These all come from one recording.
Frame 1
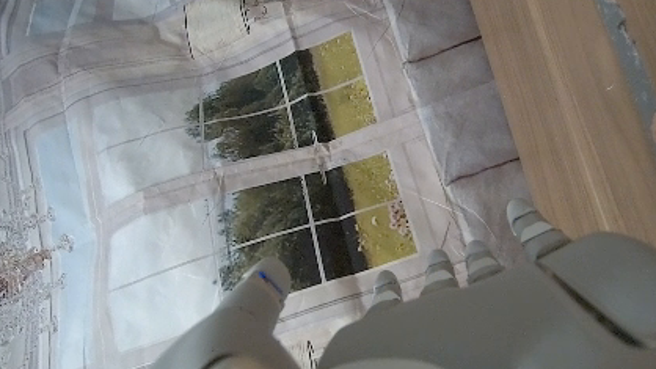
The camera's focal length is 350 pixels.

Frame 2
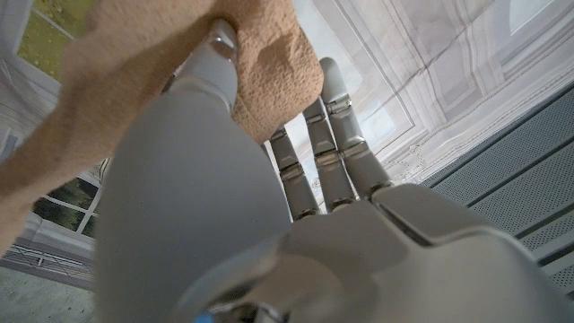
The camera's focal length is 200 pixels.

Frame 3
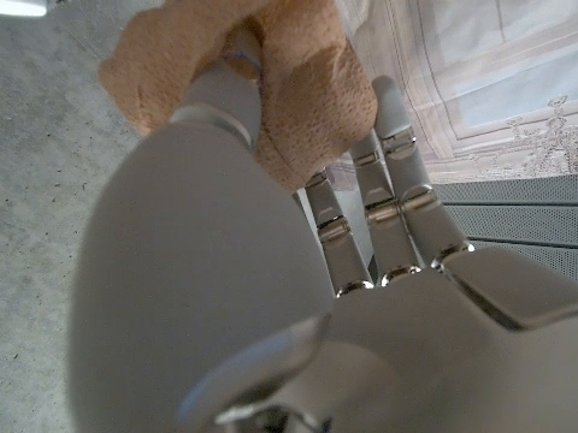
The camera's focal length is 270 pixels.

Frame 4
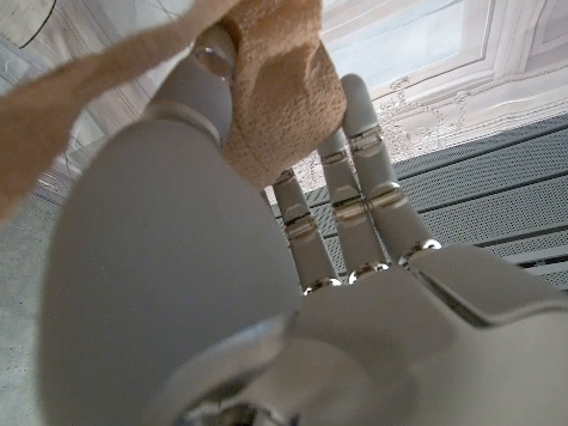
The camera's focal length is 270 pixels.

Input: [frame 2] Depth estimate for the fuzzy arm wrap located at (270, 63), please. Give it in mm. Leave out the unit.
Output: 106
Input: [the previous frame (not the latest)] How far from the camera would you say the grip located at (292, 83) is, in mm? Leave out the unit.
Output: 107
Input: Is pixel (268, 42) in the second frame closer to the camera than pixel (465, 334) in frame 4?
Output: no
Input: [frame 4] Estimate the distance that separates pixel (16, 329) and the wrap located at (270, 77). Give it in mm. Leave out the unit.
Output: 908
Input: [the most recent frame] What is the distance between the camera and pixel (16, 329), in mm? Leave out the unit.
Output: 660
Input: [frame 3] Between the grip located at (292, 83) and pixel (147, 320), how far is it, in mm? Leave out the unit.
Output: 90
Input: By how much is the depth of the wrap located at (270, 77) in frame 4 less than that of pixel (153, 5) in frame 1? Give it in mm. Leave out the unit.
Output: 614
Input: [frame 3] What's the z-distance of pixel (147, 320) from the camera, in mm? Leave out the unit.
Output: 48
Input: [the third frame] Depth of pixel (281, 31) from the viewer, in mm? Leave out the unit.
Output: 99
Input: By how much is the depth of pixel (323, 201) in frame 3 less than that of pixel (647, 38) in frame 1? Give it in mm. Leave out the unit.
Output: 35
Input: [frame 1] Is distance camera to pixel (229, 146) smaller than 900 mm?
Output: yes
